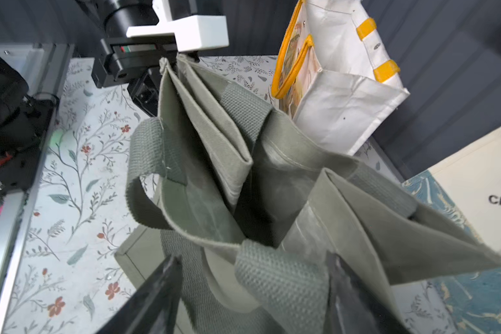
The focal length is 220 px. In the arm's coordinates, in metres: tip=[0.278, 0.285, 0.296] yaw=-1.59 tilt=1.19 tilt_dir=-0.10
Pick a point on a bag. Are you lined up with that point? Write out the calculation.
Bag: at (337, 87)
Spot straight below the gripper: (212, 320)
Error right in the picture ~ 0.139 m
Error up in the picture ~ 0.253 m
Picture right, in the arm's axes = (cos(yaw), sin(yaw)) = (cos(-1.59), sin(-1.59)) = (-0.019, -1.000)
Picture up, in the arm's axes = (-sin(yaw), cos(yaw)) = (1.000, -0.019)
Move = error right * picture right + error up * picture up = 0.139 * (-0.019, -1.000) + 0.253 * (1.000, -0.019) = (0.250, -0.144) m
Target = tip + move = (0.278, 0.285) + (0.250, -0.144) = (0.528, 0.141) m
Length of the move = sqrt(0.250**2 + (-0.144)**2) = 0.289 m
Lined up (within 0.02 m)? 0.289 >= 0.02, so no
